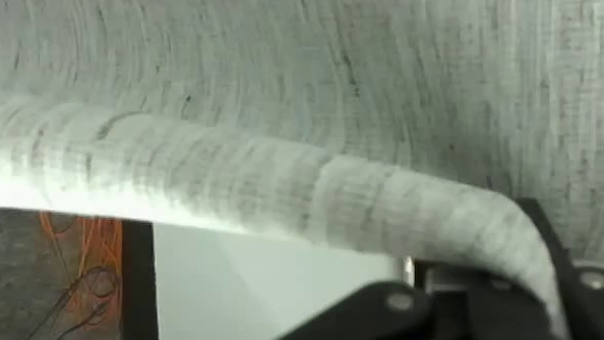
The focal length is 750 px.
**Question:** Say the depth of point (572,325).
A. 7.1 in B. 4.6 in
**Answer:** B

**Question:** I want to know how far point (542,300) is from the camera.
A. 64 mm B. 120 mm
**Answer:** B

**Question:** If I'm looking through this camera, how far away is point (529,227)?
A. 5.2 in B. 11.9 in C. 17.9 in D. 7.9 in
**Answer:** A

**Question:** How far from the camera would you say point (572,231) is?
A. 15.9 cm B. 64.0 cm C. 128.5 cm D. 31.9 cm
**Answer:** A

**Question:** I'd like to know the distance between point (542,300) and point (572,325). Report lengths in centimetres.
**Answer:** 0.6 cm

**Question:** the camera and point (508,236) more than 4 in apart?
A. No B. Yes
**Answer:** B

